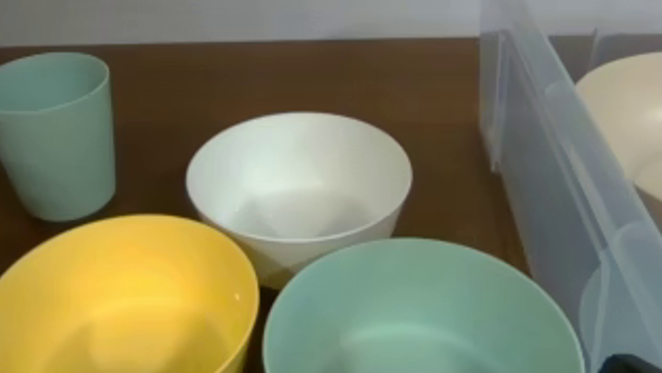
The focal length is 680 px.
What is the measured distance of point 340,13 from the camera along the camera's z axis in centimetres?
61.0

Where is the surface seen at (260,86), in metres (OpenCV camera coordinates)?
(-0.058, -0.081, 0.548)

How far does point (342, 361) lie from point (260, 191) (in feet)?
0.43

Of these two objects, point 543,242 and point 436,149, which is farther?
point 436,149

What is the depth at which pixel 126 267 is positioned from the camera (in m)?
0.30

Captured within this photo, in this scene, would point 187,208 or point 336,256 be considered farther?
point 187,208

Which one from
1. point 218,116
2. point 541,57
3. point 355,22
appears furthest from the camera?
point 355,22

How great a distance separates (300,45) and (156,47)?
13.6 cm

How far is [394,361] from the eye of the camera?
0.32m

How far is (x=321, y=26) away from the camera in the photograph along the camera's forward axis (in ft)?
2.02

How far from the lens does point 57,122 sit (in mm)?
351

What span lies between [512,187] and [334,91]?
181 mm

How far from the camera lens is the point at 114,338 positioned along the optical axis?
30.6cm

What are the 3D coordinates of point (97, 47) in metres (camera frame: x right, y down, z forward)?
(-0.222, -0.132, 0.623)

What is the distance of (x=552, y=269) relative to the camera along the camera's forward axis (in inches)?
12.83

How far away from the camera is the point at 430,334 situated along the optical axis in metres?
0.32

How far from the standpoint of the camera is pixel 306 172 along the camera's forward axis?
16.47 inches

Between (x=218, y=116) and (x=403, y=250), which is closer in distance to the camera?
(x=403, y=250)

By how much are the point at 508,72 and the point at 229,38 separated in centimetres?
31.5

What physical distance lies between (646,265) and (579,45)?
12.01 inches

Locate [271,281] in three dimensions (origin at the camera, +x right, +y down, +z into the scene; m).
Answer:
(-0.030, 0.046, 0.331)

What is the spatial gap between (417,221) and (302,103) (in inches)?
6.39

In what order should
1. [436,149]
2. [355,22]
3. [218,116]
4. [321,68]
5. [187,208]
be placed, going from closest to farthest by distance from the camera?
[187,208]
[436,149]
[218,116]
[321,68]
[355,22]
